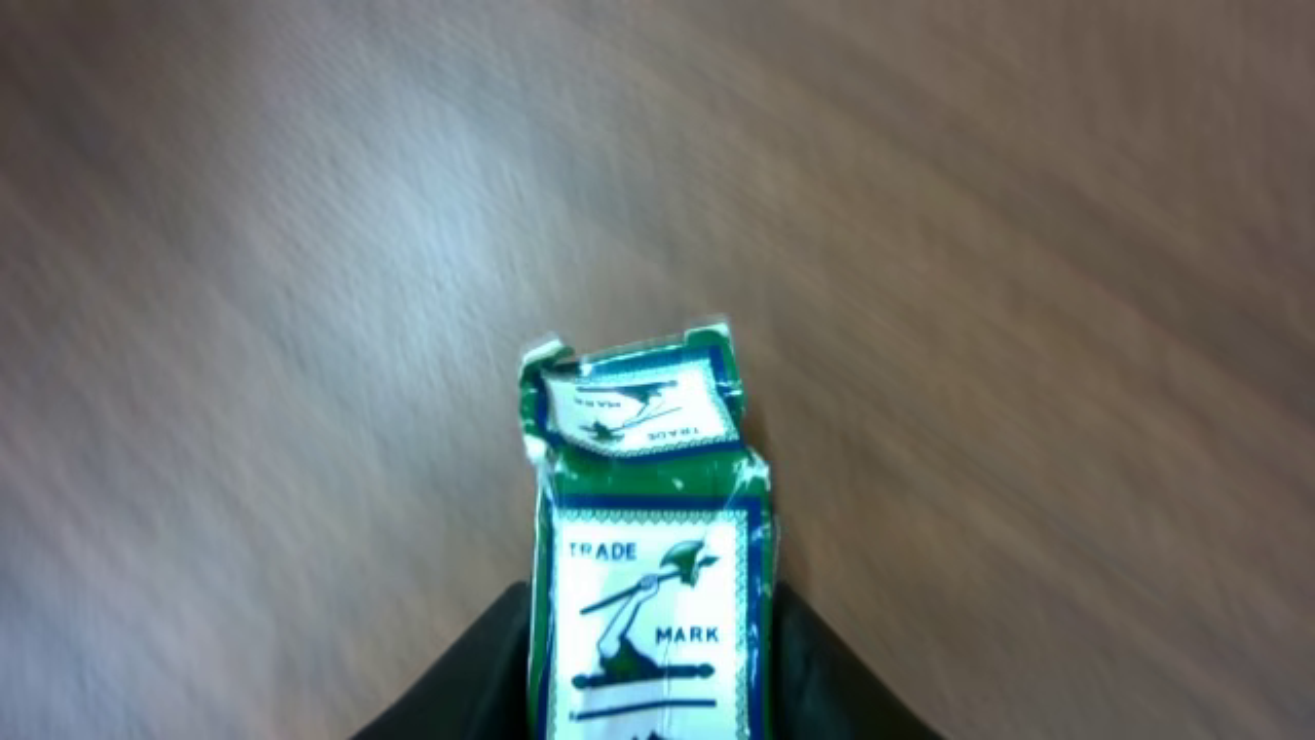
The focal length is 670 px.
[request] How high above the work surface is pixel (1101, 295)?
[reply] approximately 0.0 centimetres
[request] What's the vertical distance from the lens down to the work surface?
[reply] approximately 10.8 centimetres
